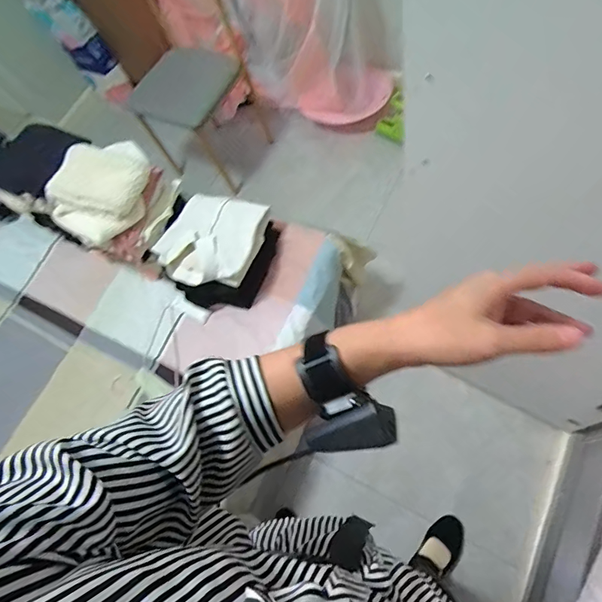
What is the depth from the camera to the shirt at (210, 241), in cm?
115.6
